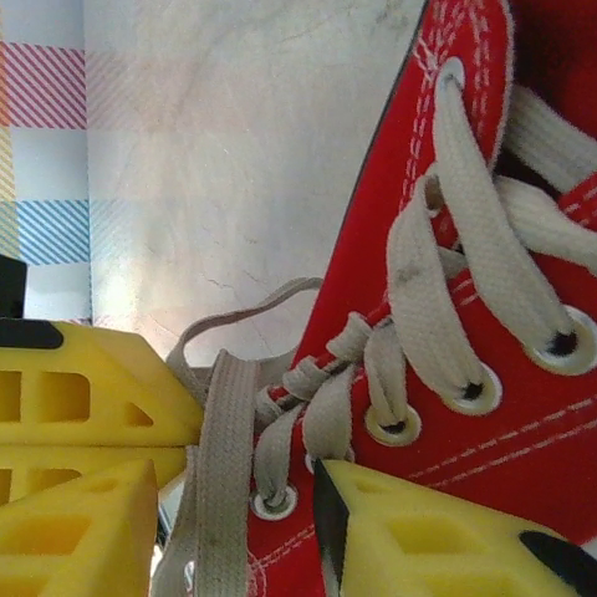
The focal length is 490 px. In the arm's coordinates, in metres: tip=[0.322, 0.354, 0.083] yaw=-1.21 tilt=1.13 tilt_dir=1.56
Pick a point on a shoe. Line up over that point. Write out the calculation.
Shoe: at (480, 270)
Spot straight below the gripper: (235, 484)
Error right in the image ~ 0.033 m
Error up in the image ~ 0.042 m
Image right, in the arm's axes = (cos(yaw), sin(yaw)) = (cos(-1.21), sin(-1.21)) = (0.353, -0.936)
Image up, in the arm's axes = (-sin(yaw), cos(yaw)) = (0.936, 0.353)
Move = error right * image right + error up * image up = 0.033 * (0.353, -0.936) + 0.042 * (0.936, 0.353) = (0.051, -0.016) m
Target = tip + move = (0.322, 0.354) + (0.051, -0.016) = (0.373, 0.338) m
Distance to move = sqrt(0.051**2 + (-0.016)**2) = 0.053 m
Already lined up (within 0.02 m)? 0.053 >= 0.02, so no
